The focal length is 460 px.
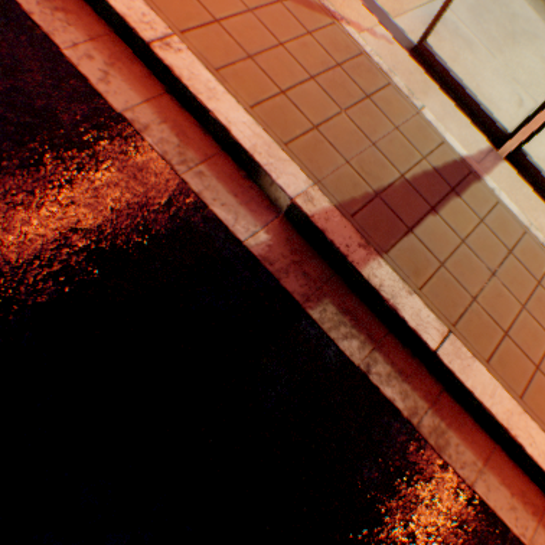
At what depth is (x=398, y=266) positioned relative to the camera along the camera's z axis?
312 cm

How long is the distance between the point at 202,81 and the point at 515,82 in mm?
3343

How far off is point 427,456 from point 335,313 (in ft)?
3.63

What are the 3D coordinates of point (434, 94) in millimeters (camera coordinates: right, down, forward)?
(1480, -1592, 4052)

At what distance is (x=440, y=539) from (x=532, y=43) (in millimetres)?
5305

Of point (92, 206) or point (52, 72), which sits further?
point (52, 72)

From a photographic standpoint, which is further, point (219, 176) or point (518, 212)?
point (518, 212)

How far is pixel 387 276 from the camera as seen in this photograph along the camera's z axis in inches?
120

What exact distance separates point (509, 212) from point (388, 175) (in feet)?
3.92

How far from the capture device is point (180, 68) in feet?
10.7

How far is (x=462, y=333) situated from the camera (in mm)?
3033

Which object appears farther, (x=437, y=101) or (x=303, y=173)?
(x=437, y=101)

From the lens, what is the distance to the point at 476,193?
3.68 metres

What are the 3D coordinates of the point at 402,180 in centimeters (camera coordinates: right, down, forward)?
(102, -70, 347)

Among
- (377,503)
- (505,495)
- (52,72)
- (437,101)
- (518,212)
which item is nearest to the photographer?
(377,503)

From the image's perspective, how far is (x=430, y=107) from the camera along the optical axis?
13.0ft

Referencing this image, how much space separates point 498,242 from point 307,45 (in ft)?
7.20

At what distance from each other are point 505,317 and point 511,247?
26.8 inches

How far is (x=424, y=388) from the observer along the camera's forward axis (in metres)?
2.99

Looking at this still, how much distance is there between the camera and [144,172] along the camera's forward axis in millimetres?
3096

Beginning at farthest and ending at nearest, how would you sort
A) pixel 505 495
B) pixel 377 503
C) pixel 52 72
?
1. pixel 52 72
2. pixel 505 495
3. pixel 377 503

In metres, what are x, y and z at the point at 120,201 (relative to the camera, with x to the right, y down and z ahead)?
(-0.87, -0.41, 2.96)

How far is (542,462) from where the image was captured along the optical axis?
2.78m
